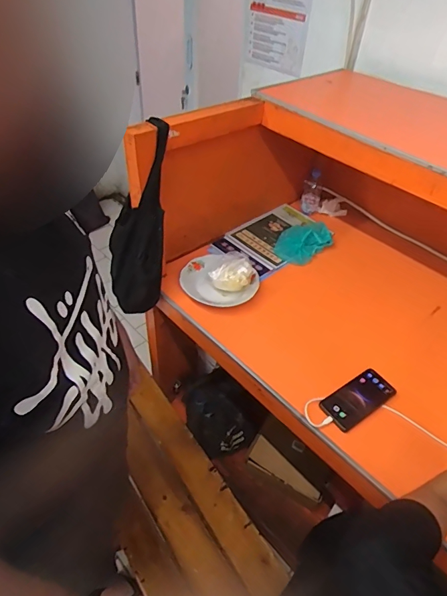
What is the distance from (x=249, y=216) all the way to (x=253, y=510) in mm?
1004

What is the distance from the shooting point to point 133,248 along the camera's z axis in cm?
98.9

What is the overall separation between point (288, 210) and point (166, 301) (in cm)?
58.0

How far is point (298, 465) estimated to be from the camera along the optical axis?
1.341 m

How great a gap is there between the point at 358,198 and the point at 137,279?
81.1 centimetres

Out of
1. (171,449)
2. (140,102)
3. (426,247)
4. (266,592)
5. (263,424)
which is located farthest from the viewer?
(140,102)

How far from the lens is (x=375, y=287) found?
3.808 ft

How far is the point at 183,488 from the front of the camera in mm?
1035

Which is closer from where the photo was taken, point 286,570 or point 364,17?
point 286,570

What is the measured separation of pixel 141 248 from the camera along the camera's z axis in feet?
3.232

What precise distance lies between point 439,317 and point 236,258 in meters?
0.573

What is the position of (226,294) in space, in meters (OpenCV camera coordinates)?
(0.008, -0.010, 1.040)

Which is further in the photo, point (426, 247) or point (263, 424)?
point (263, 424)

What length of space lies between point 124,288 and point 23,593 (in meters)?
0.665

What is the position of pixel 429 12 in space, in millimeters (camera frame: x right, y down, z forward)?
(573, -795, 1094)

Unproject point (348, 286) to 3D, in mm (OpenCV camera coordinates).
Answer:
(363, -32, 1141)

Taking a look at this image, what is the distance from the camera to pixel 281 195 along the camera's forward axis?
1.320 m

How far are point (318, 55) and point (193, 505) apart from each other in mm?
1435

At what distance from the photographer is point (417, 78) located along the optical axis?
1166 millimetres

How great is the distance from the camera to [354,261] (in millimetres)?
1431

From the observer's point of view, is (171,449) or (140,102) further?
(140,102)

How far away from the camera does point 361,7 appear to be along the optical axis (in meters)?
1.156

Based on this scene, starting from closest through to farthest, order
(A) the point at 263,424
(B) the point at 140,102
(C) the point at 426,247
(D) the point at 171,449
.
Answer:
1. (D) the point at 171,449
2. (C) the point at 426,247
3. (A) the point at 263,424
4. (B) the point at 140,102
